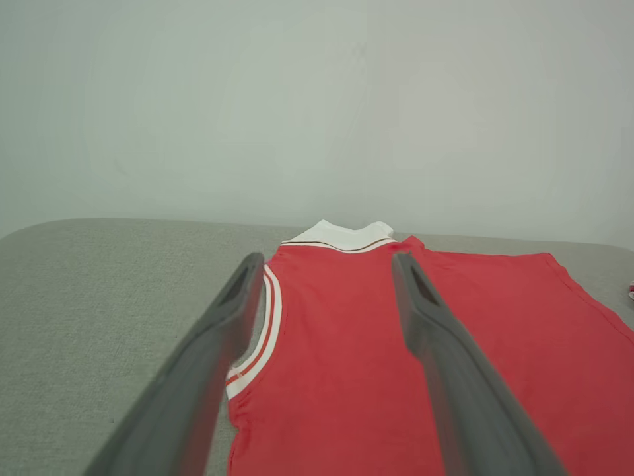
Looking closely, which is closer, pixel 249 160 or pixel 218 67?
pixel 218 67

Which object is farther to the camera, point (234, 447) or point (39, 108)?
point (39, 108)

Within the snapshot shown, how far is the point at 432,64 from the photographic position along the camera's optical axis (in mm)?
515

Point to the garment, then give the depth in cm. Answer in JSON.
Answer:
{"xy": [351, 344], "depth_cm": 28.1}

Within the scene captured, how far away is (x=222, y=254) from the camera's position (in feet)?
1.258

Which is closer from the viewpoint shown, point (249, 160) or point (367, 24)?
point (367, 24)

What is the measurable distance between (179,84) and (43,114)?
224 mm

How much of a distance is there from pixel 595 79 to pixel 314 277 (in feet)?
2.110

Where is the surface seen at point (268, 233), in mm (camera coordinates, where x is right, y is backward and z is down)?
(-68, -450, -7)

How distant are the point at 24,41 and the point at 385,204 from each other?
63.3 cm

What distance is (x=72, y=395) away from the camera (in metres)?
0.224

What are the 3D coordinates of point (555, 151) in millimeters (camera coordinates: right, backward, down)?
(473, -614, -172)

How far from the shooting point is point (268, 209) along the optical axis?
617 mm

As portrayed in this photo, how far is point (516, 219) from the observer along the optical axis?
687 millimetres

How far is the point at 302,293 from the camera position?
319 millimetres

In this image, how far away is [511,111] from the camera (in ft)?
1.860

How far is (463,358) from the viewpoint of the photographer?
0.070m

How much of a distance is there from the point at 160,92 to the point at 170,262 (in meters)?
0.303
